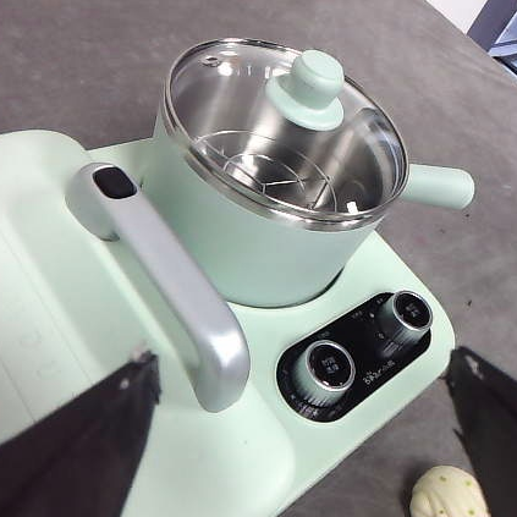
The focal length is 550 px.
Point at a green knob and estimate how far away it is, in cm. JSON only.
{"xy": [302, 93], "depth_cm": 31.0}
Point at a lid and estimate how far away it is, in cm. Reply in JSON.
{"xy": [273, 124], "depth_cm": 33.3}
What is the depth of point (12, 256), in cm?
27.3
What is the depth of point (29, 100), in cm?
46.6
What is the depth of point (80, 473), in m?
0.088
